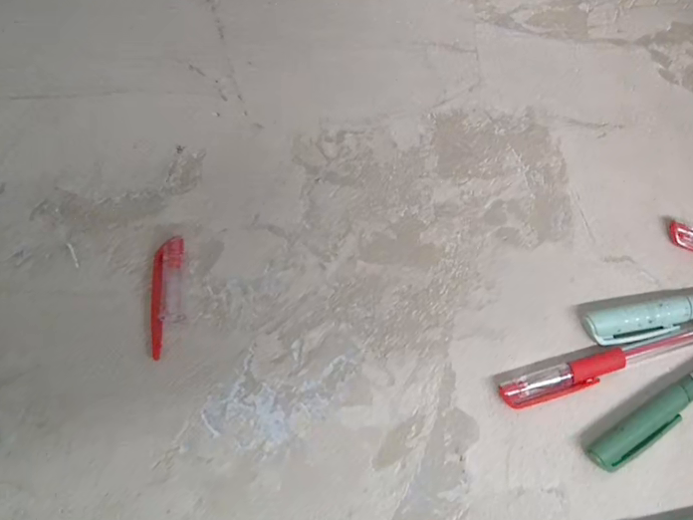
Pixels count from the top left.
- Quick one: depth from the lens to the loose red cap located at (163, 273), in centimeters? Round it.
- I'd say 34 cm.
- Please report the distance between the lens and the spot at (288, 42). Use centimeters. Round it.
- 38 cm.
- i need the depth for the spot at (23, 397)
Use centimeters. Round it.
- Somewhere near 32 cm.
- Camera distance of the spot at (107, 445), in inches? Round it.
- I'd estimate 12 in.
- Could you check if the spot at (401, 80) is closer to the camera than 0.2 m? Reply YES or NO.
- NO
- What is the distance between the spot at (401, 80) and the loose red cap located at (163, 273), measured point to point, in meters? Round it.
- 0.15 m or so.
